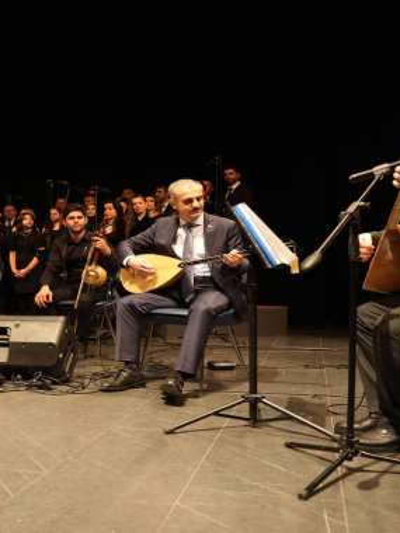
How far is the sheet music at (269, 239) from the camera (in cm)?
210.7
